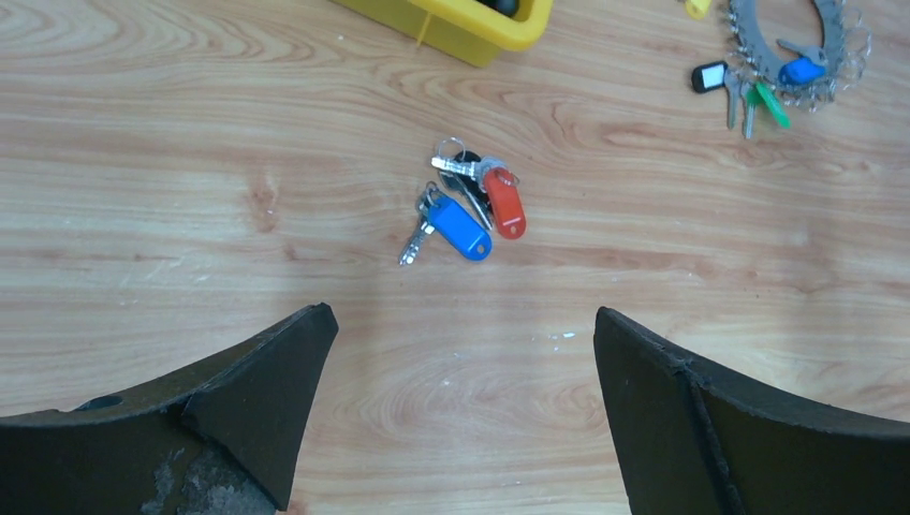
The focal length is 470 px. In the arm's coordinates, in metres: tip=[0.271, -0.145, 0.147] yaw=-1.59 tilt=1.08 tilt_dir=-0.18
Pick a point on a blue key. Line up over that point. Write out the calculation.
Blue key: at (450, 219)
Where the gripper would land: (391, 326)
Gap right in the image ≈ 0.033 m
Gap up in the image ≈ 0.067 m
Image right, in the arm's axes = (cos(yaw), sin(yaw)) = (cos(-1.59), sin(-1.59)) = (-0.019, -1.000)
Image up, in the arm's axes = (-sin(yaw), cos(yaw)) = (1.000, -0.019)
Move = gap right * image right + gap up * image up = 0.033 * (-0.019, -1.000) + 0.067 * (1.000, -0.019) = (0.066, -0.034) m
Target = tip + move = (0.271, -0.145) + (0.066, -0.034) = (0.337, -0.179) m
Distance to move = sqrt(0.066^2 + (-0.034)^2) = 0.074 m
Already lined up (within 0.02 m)? 0.074 >= 0.02, so no
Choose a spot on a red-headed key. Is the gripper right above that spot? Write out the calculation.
Red-headed key: at (500, 181)
Where the gripper would land: (391, 326)
Gap right in the image ≈ 0.065 m
Gap up in the image ≈ 0.094 m
Image right, in the arm's axes = (cos(yaw), sin(yaw)) = (cos(-1.59), sin(-1.59)) = (-0.019, -1.000)
Image up, in the arm's axes = (-sin(yaw), cos(yaw)) = (1.000, -0.019)
Move = gap right * image right + gap up * image up = 0.065 * (-0.019, -1.000) + 0.094 * (1.000, -0.019) = (0.093, -0.067) m
Target = tip + move = (0.271, -0.145) + (0.093, -0.067) = (0.364, -0.212) m
Distance to move = sqrt(0.093^2 + (-0.067)^2) = 0.115 m
Lined up (within 0.02 m)? 0.115 >= 0.02, so no
